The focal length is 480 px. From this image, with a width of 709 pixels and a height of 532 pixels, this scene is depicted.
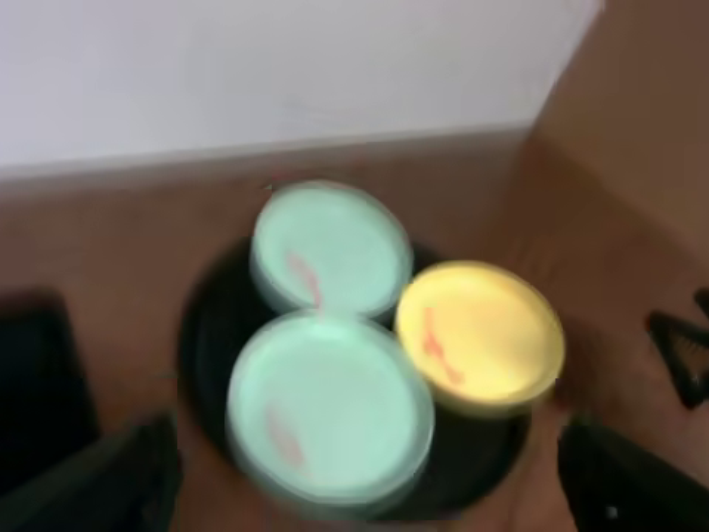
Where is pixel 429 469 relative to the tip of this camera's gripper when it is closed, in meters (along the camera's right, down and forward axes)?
(0.065, 0.147, 0.330)

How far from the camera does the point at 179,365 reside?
43.6cm

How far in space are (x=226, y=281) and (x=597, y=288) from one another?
52.8 cm

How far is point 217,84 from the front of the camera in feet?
1.951

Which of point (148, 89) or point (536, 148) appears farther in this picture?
point (536, 148)

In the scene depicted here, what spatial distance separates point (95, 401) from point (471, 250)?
0.491 metres

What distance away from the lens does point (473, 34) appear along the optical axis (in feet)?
2.518

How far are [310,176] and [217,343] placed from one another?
319 mm

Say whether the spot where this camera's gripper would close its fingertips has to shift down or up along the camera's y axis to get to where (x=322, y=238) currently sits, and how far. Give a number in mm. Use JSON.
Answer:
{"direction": "up", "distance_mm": 67}

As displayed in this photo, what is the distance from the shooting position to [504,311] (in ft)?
1.854

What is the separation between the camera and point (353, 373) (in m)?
0.472

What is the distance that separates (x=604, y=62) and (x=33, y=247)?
0.968 meters

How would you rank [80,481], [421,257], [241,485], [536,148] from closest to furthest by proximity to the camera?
[80,481] < [241,485] < [421,257] < [536,148]

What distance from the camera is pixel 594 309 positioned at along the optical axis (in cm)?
65.9

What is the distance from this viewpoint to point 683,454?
1.699 ft

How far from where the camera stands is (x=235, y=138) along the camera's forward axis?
2.192ft

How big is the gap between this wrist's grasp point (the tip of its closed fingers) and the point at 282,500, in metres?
0.325

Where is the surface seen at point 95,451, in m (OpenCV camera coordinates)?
(-0.039, 0.028, 0.073)

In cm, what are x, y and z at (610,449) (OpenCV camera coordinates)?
(4.2, 3.0, 7.7)

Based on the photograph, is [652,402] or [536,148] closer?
[652,402]

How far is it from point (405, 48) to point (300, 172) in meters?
0.246

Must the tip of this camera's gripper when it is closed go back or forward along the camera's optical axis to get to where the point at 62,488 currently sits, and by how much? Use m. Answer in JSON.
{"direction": "back", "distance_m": 0.031}

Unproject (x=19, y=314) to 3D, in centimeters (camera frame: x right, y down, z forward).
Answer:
(-29.3, 4.2, 42.6)

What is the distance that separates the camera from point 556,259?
2.361 ft

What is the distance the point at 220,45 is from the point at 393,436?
0.470m

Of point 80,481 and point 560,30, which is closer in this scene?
point 80,481

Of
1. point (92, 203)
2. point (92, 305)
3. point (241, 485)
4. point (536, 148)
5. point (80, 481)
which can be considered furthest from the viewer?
point (536, 148)
